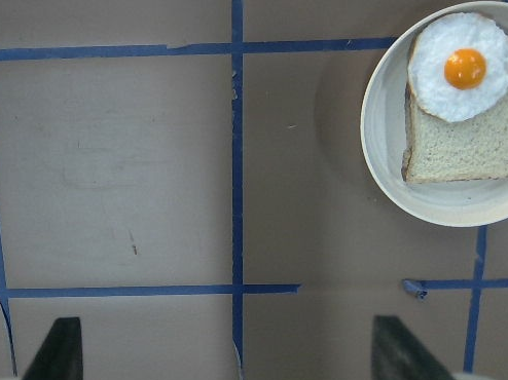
| the bread lateral displacement from the gripper axis | Right: 25 cm |
| jaw tip to the plate @ column 474, row 202 distance | 40 cm |
| jaw alignment to the fried egg | Right: 22 cm / up: 11 cm |
| TCP vertical move in camera frame for the bread | Up |
| fingers to the fried egg forward along the tool axis | 26 cm |
| the bread approach depth from fingertips | 28 cm |
